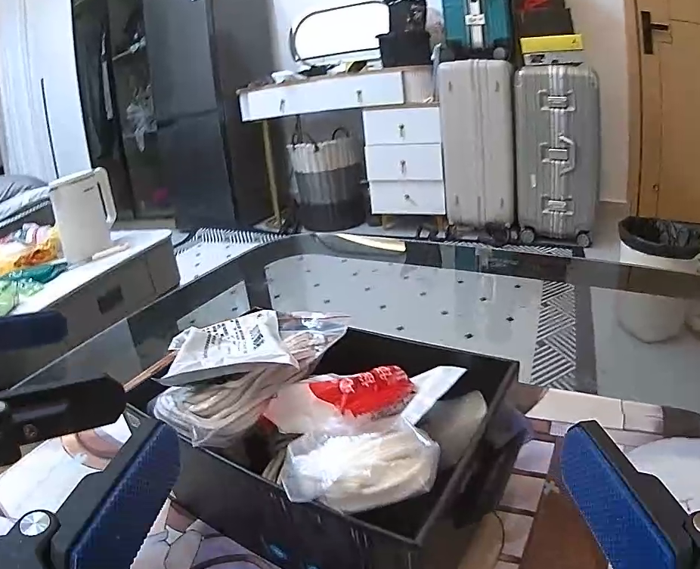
distance from camera to point (5, 126) = 2.8 m
distance from camera to point (303, 64) = 2.3 m
distance from camera to point (466, 104) = 1.7 m
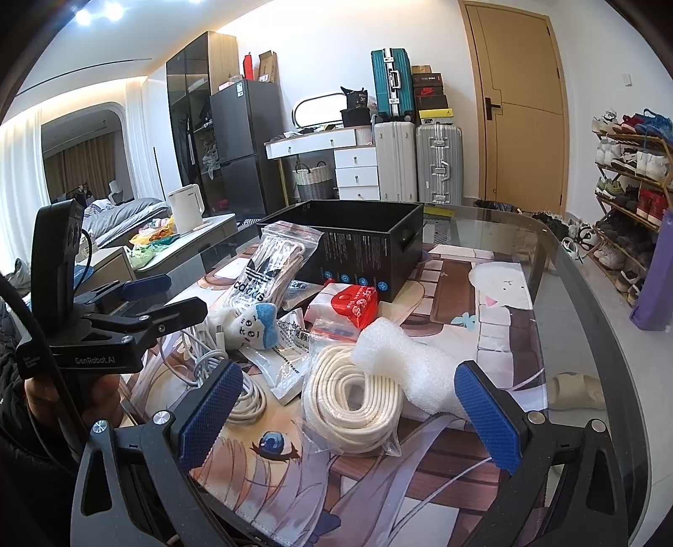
distance from camera to point (177, 197) = 1.0 m
distance from camera to point (146, 357) = 0.2 m
distance from camera to point (532, 208) = 1.9 m
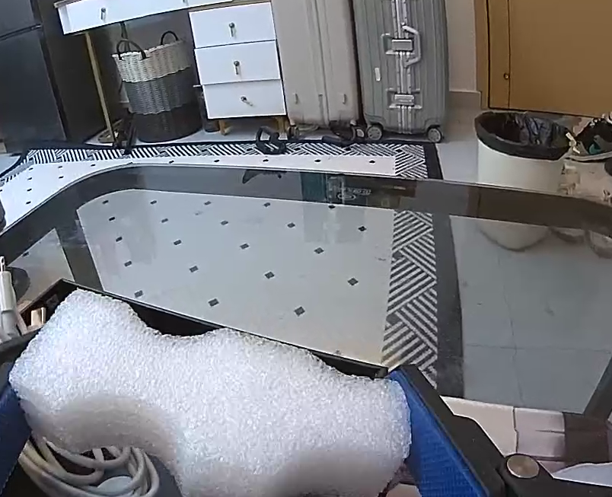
distance from camera to point (458, 211) = 0.5 m
distance from camera to point (530, 332) = 0.3 m
distance from camera to point (268, 4) = 1.6 m
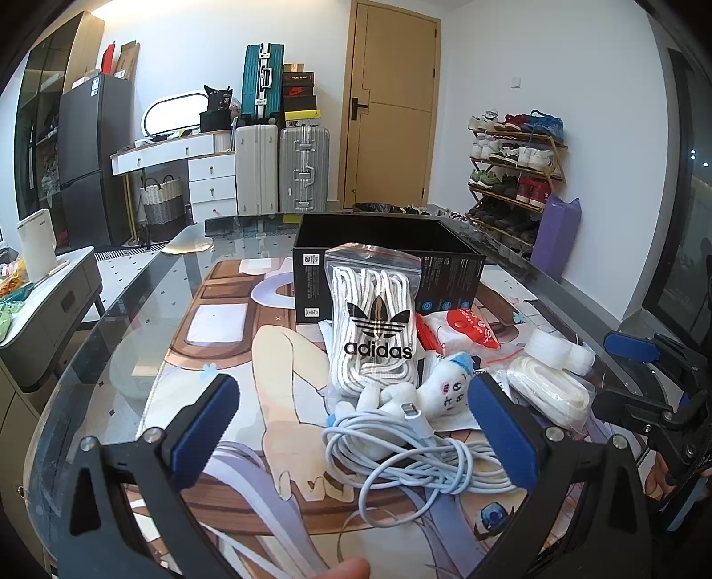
distance from camera to point (215, 361) = 0.2 m
distance from camera to point (285, 186) = 1.8 m
distance from camera to point (385, 289) = 0.2 m
